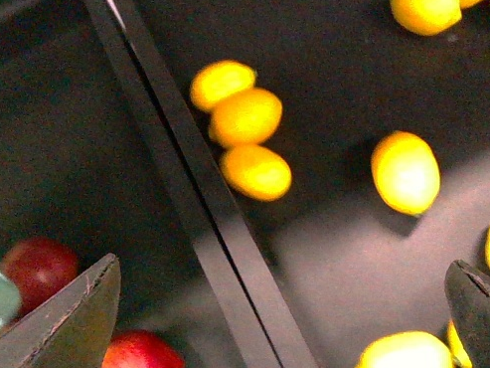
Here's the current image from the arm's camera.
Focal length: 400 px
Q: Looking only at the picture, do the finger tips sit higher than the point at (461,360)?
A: Yep.
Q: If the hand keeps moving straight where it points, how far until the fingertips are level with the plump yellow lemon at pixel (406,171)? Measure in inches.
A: 10.5 inches from the fingertips.
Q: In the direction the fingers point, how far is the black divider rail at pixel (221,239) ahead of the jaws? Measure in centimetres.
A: Close to 23.7 centimetres.
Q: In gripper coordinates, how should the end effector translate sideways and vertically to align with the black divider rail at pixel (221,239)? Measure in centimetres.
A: Go 3.7 centimetres to the left and 17.6 centimetres down.
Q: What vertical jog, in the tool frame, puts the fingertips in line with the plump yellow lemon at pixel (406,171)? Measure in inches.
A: The up/down move of the end effector in its own frame that lines it up with the plump yellow lemon at pixel (406,171) is 4.5 inches down.
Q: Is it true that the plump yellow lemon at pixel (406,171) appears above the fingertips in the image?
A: Yep.
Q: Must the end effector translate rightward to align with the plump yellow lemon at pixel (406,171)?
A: yep
